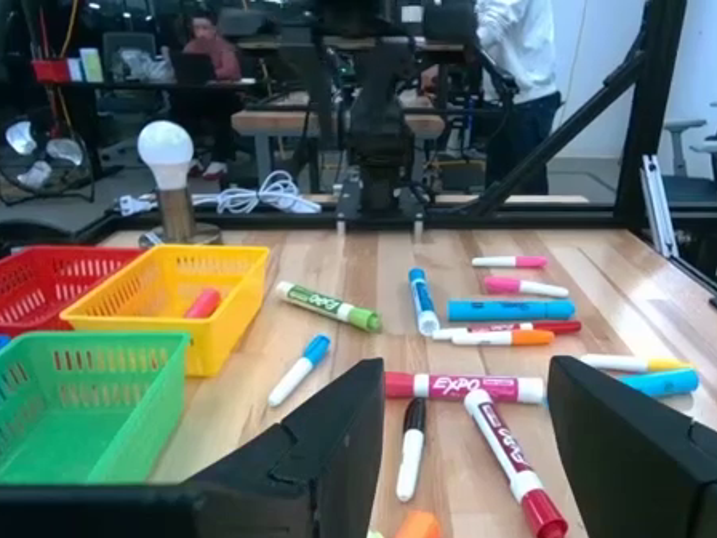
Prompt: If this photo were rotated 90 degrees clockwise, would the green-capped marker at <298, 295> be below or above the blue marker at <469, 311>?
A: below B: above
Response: B

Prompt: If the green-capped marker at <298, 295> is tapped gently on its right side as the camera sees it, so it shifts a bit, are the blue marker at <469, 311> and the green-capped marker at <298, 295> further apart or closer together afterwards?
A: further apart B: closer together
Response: A

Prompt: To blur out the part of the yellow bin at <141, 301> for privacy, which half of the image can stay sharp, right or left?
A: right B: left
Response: A

